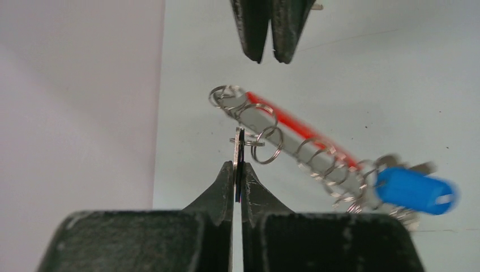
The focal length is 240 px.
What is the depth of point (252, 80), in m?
0.478
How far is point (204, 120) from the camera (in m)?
0.569
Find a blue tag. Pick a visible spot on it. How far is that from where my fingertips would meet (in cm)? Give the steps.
Where the fingertips would meet: at (239, 167), depth ≈ 14.9 cm
Blue tag: at (417, 192), depth ≈ 14.2 cm
Ahead = object depth - fingertip depth = 14.2 - 14.9 = -0.7 cm
Right of the fingertips ≈ 10.5 cm
Down from the fingertips ≈ 1.4 cm
Distance = sqrt(ahead^2 + right^2 + down^2) = sqrt((-0.7)^2 + 10.5^2 + 1.4^2) = 10.6 cm
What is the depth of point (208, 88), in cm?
56.6
